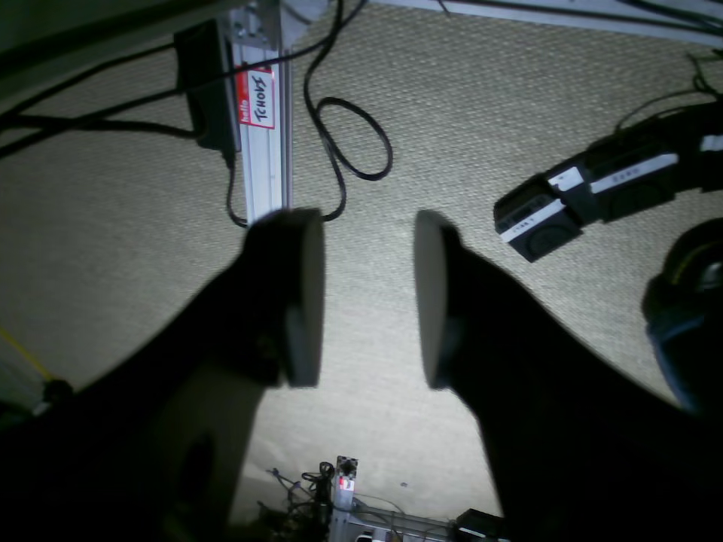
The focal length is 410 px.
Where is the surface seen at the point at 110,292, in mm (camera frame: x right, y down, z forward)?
(-618, 53, 1025)

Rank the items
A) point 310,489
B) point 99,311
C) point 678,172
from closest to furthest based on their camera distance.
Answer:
point 678,172
point 99,311
point 310,489

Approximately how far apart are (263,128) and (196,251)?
1.328ft

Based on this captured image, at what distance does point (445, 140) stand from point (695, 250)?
0.42 meters

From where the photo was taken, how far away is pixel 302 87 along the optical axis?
0.63 metres

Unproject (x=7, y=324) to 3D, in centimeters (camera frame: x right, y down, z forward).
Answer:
(-100.1, 15.3, 117.3)

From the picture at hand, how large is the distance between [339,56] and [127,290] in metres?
0.77

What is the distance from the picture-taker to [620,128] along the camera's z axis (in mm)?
592

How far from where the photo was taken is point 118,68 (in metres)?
0.70

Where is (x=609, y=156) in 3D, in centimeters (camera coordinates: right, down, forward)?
(34.3, -15.8, 56.3)

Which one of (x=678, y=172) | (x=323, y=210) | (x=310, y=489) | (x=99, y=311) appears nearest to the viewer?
(x=678, y=172)

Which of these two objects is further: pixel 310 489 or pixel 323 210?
pixel 310 489

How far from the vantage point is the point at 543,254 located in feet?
2.22

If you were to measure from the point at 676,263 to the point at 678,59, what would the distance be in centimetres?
31.0

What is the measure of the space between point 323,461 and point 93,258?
92.7 centimetres

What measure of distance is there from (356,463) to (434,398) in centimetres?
46.0

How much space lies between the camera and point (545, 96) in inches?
23.03

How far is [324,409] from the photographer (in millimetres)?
1178

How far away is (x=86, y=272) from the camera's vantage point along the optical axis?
0.99 m

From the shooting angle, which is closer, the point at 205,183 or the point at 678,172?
the point at 678,172

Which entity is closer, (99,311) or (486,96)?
(486,96)

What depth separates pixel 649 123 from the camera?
0.56 metres

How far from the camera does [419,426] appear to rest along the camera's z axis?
117.4 cm
